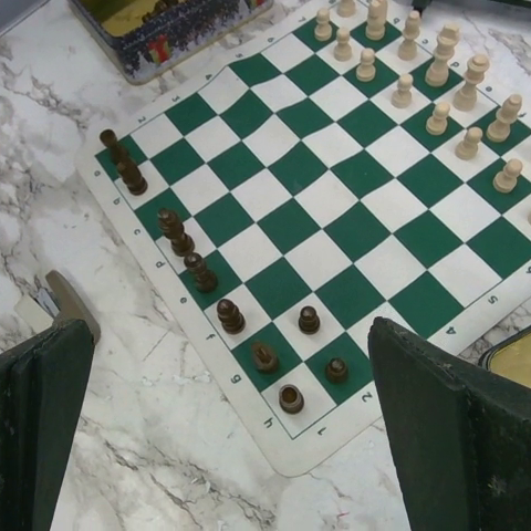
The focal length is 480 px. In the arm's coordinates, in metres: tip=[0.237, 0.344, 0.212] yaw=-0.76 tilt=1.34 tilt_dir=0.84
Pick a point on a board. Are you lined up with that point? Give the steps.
Board: pixel (344, 221)
Spot straight below the gripper: (277, 424)
Error right in the image ≈ 0.058 m
Error up in the image ≈ 0.148 m
Image right, in the arm's axes = (cos(yaw), sin(yaw)) = (cos(-0.76), sin(-0.76)) = (0.725, -0.689)
Image up, in the arm's axes = (-sin(yaw), cos(yaw)) = (0.689, 0.725)
Move = error right * image right + error up * image up = 0.058 * (0.725, -0.689) + 0.148 * (0.689, 0.725) = (0.144, 0.067) m
New position = tip + move = (0.237, 0.344) + (0.144, 0.067) = (0.381, 0.411) m
Length of the move = sqrt(0.144^2 + 0.067^2) = 0.159 m
Lined up (within 0.02 m)? 0.159 >= 0.02, so no
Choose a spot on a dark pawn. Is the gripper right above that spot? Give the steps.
Dark pawn: pixel (227, 310)
Spot straight below the gripper: (277, 424)
Error right in the image ≈ -0.028 m
Error up in the image ≈ 0.069 m
Image right, in the arm's axes = (cos(yaw), sin(yaw)) = (cos(-0.76), sin(-0.76)) = (0.725, -0.689)
Image up, in the arm's axes = (-sin(yaw), cos(yaw)) = (0.689, 0.725)
Move = error right * image right + error up * image up = -0.028 * (0.725, -0.689) + 0.069 * (0.689, 0.725) = (0.027, 0.069) m
New position = tip + move = (0.237, 0.344) + (0.027, 0.069) = (0.264, 0.413) m
Length of the move = sqrt(0.027^2 + 0.069^2) = 0.074 m
Lined up (within 0.02 m)? 0.074 >= 0.02, so no
